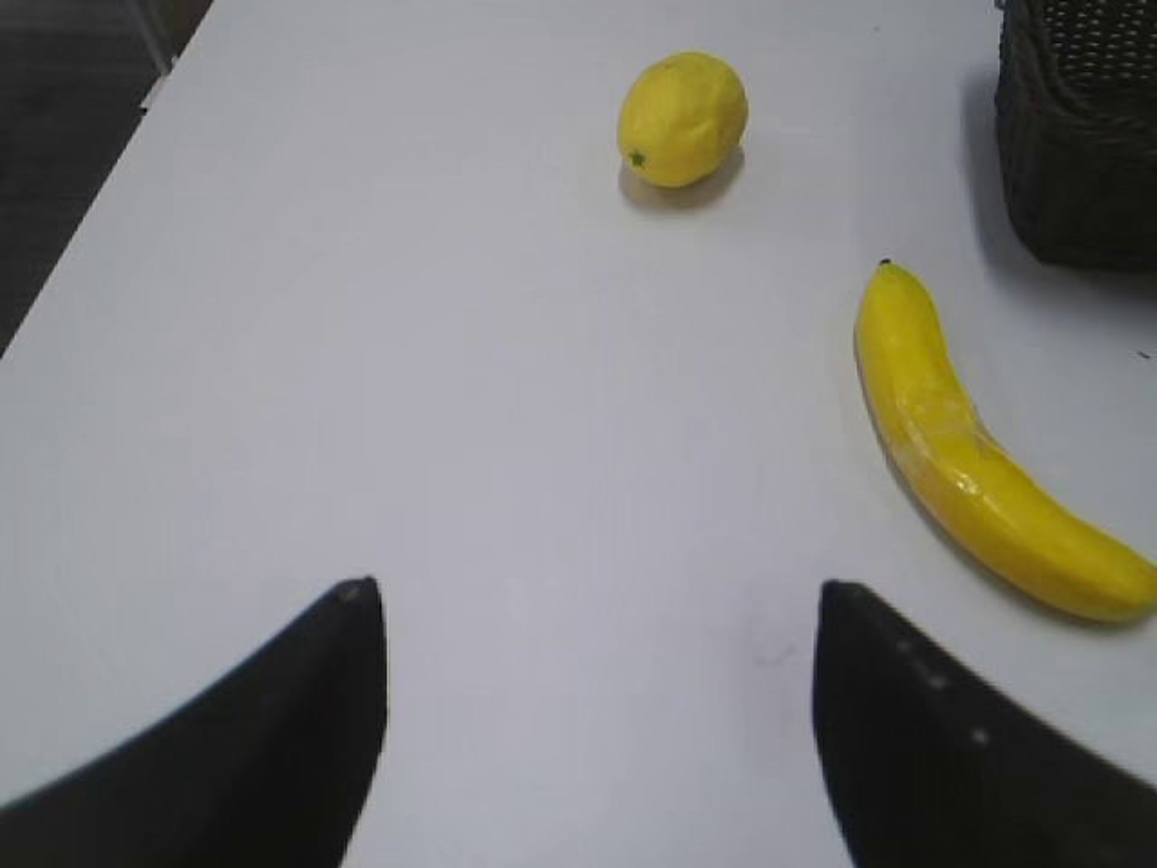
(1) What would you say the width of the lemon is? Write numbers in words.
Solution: Seven centimetres
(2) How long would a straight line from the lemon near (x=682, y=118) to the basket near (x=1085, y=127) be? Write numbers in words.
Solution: Eighteen centimetres
